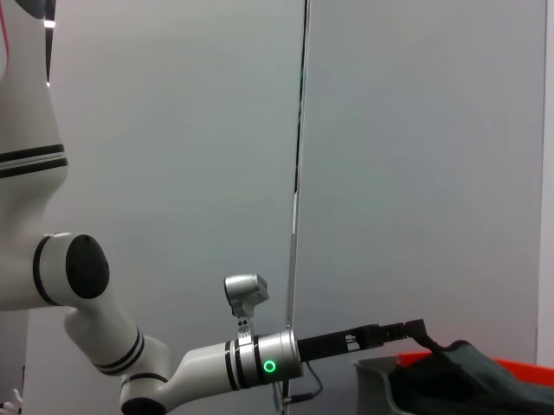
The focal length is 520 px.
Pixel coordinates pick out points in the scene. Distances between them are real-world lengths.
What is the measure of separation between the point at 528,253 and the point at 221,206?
49.2 cm

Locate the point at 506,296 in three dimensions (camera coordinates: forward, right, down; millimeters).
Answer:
(830, 351, 137)

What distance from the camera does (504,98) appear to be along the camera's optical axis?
84.8 cm

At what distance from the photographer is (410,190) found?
82.1cm

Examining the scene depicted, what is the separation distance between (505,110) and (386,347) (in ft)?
1.386

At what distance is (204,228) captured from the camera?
796mm

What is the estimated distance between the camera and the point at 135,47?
81.9 cm

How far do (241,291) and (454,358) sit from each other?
0.815 ft

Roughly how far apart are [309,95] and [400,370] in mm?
433

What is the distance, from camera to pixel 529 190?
33.33 inches

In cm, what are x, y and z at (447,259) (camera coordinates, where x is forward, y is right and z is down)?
(81.9, 25.5, 7.9)

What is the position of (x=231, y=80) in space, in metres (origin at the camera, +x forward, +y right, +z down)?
(0.819, -0.080, -0.201)

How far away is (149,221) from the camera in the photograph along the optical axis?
0.793 m

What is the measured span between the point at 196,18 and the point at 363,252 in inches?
17.66

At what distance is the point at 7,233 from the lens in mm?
451

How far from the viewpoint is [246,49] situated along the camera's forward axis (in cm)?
82.4

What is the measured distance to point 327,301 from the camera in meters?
0.793

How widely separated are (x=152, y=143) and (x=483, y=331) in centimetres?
58.7
